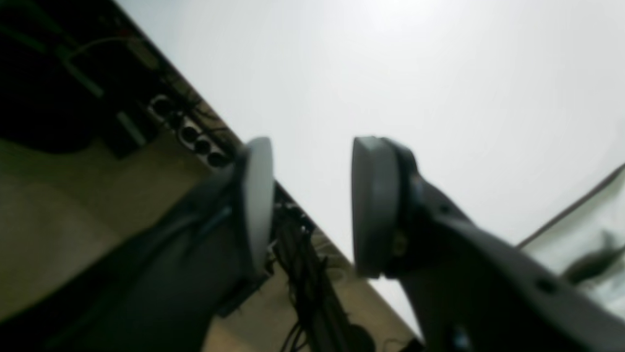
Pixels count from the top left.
Can you tell me whether the spot at <543, 50> or the spot at <114, 238> is closer to the camera?
[A] the spot at <543, 50> [B] the spot at <114, 238>
Answer: A
Depth comparison between the spot at <223, 75> and the spot at <543, 189>: which is farther?
[A] the spot at <223, 75> [B] the spot at <543, 189>
Answer: B
How far is it from the spot at <114, 238> over to the spot at <410, 92>?
[A] 936 millimetres [B] 485 millimetres [C] 1806 millimetres
Answer: A
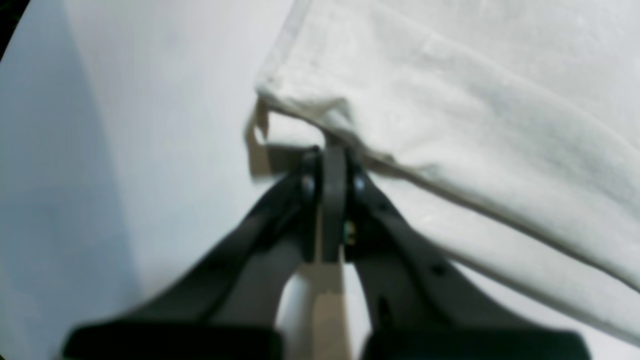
How far is it from the spot at <570, 177> over to the spot at <111, 46>?
[A] 214 millimetres [B] 108 millimetres
Answer: A
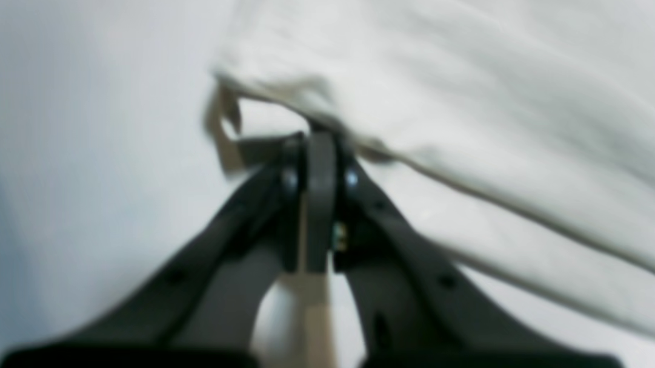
How far is it from the spot at <471, 83> over to the spot at <471, 266>?
[A] 20 millimetres [B] 72 millimetres [C] 10 millimetres [D] 38 millimetres
Answer: B
